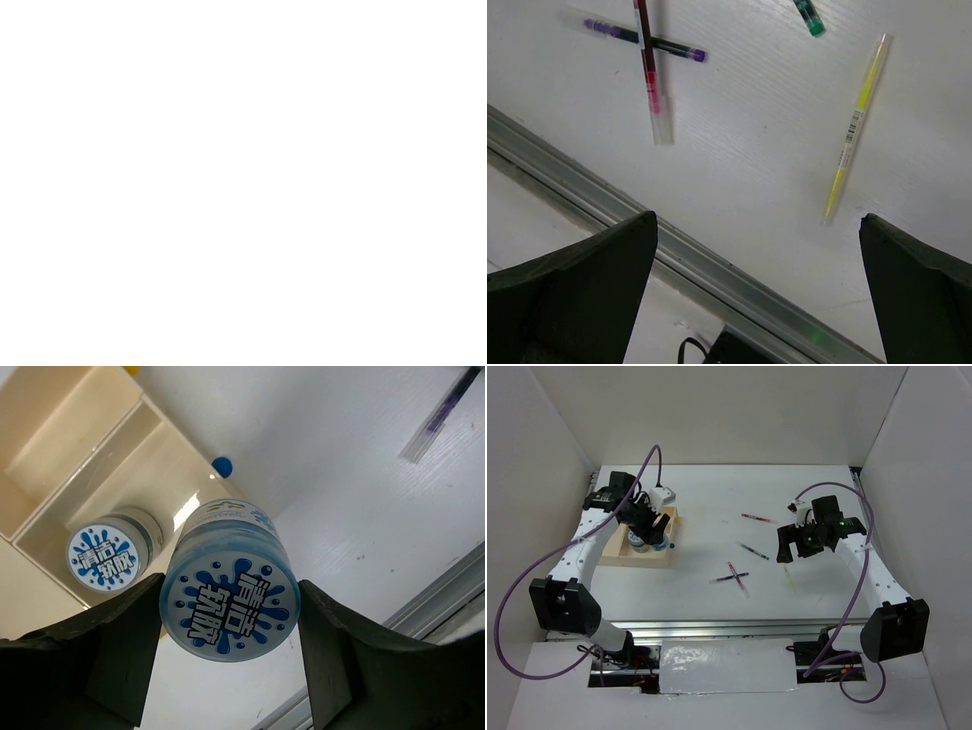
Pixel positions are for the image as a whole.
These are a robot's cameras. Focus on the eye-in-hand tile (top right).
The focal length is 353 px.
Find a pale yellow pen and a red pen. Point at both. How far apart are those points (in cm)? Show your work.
Pale yellow pen: at (857, 128), depth ≈ 26.0 cm
Red pen: at (646, 52), depth ≈ 28.2 cm
Gap in the image plane ≈ 17.6 cm
Depth gap = 28.2 - 26.0 = 2.2 cm
Total distance = √(gap in the image plane² + depth gap²) = √(17.6² + 2.2²) = 17.7 cm
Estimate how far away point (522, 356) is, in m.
0.070
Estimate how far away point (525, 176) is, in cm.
39.1
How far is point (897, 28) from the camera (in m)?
0.237
